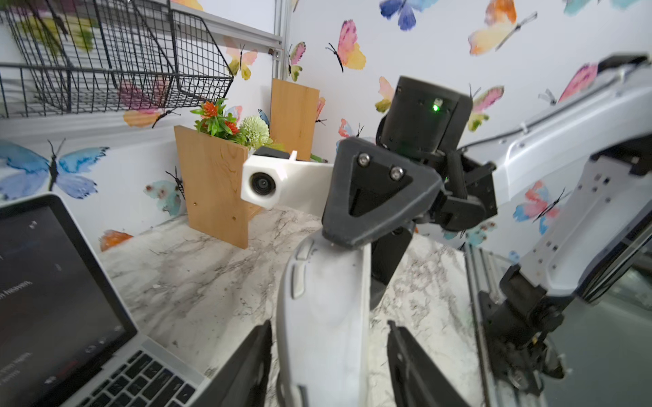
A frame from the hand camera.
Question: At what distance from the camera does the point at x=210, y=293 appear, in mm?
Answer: Close to 410 millimetres.

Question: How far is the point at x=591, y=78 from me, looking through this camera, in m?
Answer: That's 0.486 metres.

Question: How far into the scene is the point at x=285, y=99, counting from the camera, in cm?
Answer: The point at x=285, y=99 sits about 69.8 centimetres away.

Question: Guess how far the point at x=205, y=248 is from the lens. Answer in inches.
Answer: Roughly 19.4 inches from the viewpoint.

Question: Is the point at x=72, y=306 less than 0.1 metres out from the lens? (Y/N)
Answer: N

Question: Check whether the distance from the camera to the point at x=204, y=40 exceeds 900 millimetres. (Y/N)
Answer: N

